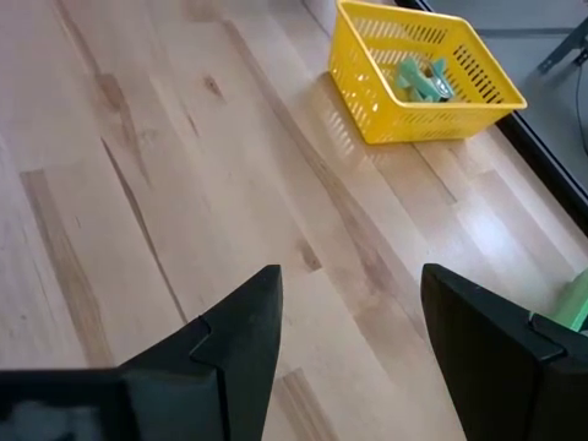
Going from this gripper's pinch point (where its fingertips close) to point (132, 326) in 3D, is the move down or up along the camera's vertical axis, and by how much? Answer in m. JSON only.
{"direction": "down", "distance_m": 0.033}

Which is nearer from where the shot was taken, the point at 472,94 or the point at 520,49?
the point at 472,94

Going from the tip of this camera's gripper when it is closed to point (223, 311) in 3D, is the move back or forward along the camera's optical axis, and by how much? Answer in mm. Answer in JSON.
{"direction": "back", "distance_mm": 30}

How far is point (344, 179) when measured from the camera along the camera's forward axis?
290 millimetres

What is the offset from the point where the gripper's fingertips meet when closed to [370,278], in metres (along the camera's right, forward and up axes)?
(0.031, 0.146, -0.019)

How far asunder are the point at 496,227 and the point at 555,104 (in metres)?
2.831

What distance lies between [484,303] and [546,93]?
3130 mm

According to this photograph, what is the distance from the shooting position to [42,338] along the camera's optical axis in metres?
0.182

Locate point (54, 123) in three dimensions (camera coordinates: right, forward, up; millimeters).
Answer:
(-136, 236, 56)

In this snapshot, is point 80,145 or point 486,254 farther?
point 486,254

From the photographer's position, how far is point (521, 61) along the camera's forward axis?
8.728 ft

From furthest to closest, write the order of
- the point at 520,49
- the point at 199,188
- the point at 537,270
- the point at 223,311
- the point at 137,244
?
the point at 520,49 > the point at 537,270 > the point at 199,188 > the point at 137,244 > the point at 223,311

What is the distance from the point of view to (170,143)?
25.5cm

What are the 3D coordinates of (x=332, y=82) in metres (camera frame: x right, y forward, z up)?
(0.034, 0.341, 0.119)

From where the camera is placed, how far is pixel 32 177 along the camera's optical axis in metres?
0.216

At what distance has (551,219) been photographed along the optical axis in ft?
1.164

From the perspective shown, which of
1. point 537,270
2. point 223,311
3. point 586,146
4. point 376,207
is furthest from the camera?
point 586,146

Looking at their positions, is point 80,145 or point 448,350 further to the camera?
point 80,145

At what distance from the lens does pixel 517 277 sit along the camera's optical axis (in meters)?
0.301

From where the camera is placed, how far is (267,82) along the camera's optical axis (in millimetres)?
314

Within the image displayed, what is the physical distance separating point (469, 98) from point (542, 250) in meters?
0.155

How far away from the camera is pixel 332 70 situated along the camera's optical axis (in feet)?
1.113

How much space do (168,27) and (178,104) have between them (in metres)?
0.078

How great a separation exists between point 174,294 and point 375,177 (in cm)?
17.0

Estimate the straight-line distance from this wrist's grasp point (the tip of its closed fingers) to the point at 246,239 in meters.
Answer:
0.139

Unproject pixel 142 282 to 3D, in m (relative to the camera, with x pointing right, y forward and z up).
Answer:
(-0.076, 0.207, -0.031)

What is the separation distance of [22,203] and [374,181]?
8.56 inches
